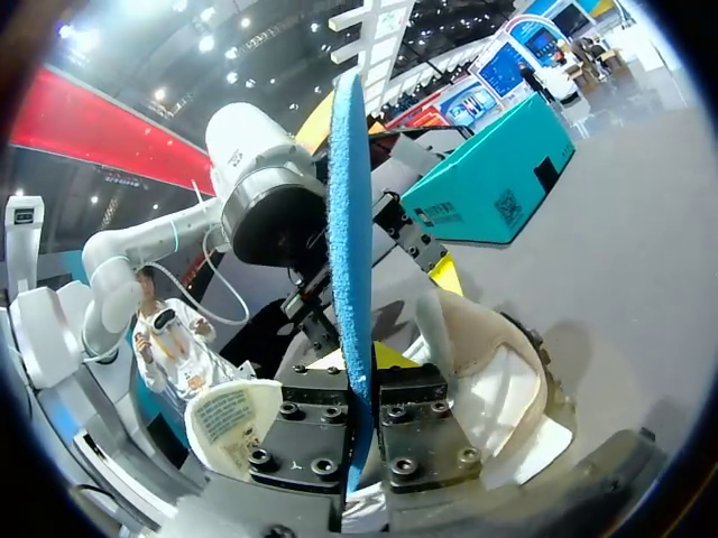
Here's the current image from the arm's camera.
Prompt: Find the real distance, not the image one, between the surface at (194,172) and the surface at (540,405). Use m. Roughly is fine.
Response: ~7.0m

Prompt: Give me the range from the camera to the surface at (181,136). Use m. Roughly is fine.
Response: ~4.0m

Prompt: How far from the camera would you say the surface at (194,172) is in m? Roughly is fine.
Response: ~4.9m

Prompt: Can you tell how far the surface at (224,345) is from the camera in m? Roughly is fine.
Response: ~2.3m

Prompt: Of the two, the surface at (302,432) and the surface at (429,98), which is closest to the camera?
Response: the surface at (302,432)

